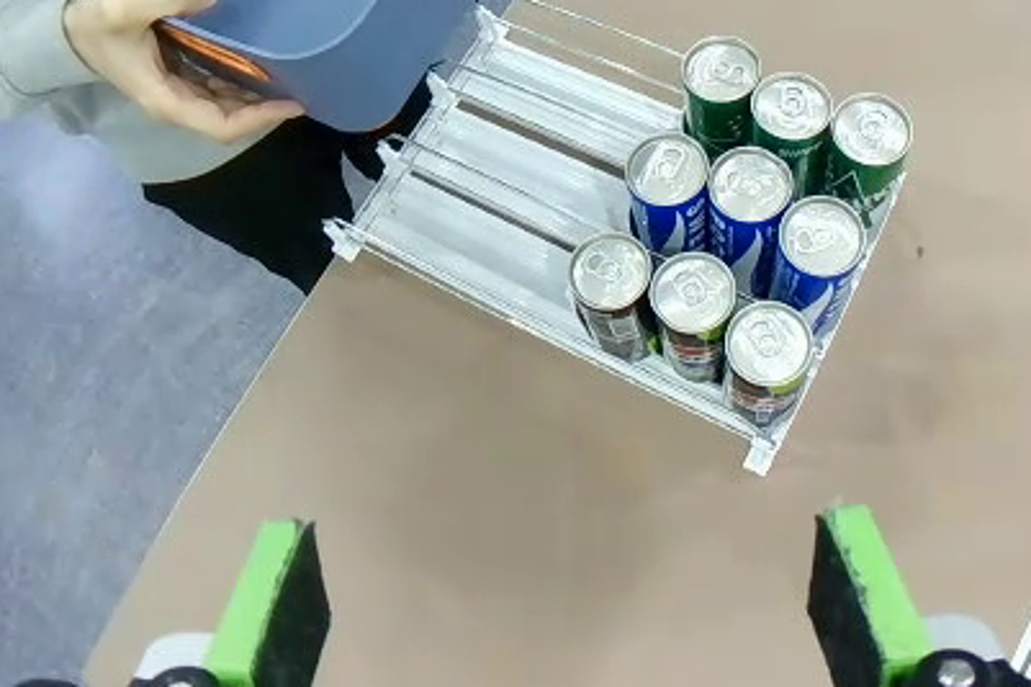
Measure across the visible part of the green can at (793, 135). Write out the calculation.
Actual size ≈ 4.9 cm
Edge pixels: (752, 135), (829, 135)
Apparent size = 829 − 752 = 77 px
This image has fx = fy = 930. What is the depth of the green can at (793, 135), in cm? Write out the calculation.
Distance = focal length × actual size / apparent size = 930 × 4.9 / 77 = 59.2 cm
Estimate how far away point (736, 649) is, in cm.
57.3
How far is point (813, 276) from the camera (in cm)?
52.7
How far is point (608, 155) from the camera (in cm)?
72.7
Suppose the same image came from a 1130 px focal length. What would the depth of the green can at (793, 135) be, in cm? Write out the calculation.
Distance = focal length × actual size / apparent size = 1130 × 4.9 / 77 = 71.9 cm
